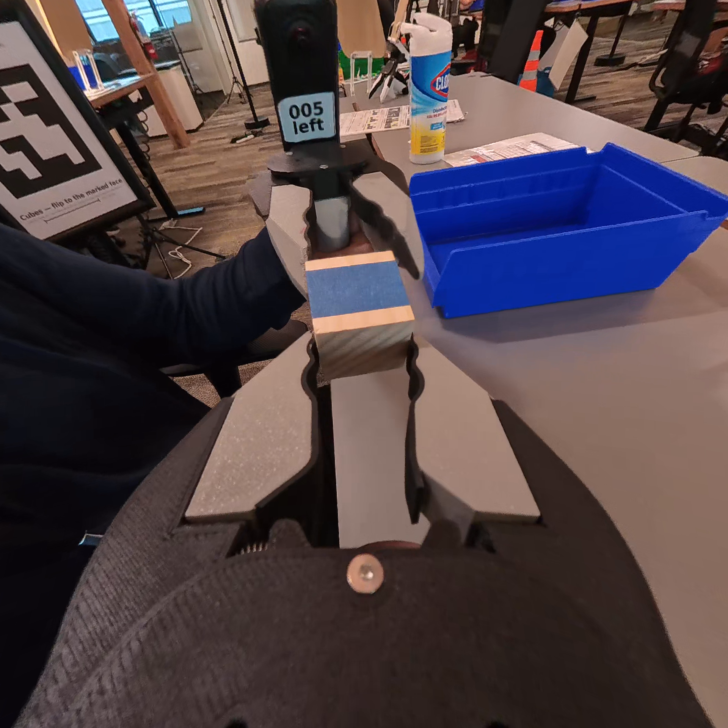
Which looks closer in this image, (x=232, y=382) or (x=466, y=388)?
(x=466, y=388)

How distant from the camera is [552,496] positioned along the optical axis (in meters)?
0.066

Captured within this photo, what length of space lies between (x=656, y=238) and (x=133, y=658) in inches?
17.88

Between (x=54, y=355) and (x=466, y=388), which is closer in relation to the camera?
(x=466, y=388)

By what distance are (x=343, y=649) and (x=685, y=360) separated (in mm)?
424

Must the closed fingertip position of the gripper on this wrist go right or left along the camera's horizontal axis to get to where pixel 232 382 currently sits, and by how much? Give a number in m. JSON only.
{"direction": "left", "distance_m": 0.240}

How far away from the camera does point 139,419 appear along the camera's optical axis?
305 millimetres

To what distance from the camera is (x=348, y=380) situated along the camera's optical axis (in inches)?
13.50

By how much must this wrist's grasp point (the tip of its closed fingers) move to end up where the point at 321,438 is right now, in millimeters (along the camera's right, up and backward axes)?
(-55, -113, -249)

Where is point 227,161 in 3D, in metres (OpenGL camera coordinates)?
(-1.623, 2.407, -3.627)

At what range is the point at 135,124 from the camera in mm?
4532

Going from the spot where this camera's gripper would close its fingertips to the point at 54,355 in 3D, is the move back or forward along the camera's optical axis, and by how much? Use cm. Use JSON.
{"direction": "forward", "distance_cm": 10.6}

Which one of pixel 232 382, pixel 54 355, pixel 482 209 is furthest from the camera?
pixel 232 382

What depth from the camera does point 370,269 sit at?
5.03 inches

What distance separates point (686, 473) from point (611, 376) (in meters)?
0.098

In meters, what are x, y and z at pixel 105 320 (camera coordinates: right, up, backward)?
(-0.283, 0.047, -0.335)

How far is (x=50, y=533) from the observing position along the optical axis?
214 millimetres

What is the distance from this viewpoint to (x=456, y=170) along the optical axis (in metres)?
0.434

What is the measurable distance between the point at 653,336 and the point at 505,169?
293mm

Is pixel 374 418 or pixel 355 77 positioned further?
pixel 355 77

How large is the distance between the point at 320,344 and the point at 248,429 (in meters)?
0.045

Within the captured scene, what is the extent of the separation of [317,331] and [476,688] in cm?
9.6

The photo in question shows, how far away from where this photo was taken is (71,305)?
12.06 inches

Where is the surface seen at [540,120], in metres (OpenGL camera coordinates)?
(0.488, 0.673, -0.843)

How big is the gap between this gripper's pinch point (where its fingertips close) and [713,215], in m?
0.415

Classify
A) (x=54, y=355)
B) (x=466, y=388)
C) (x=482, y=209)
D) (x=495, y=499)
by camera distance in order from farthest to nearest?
(x=482, y=209) > (x=54, y=355) > (x=466, y=388) > (x=495, y=499)

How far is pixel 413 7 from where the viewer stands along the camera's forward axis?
4073 millimetres
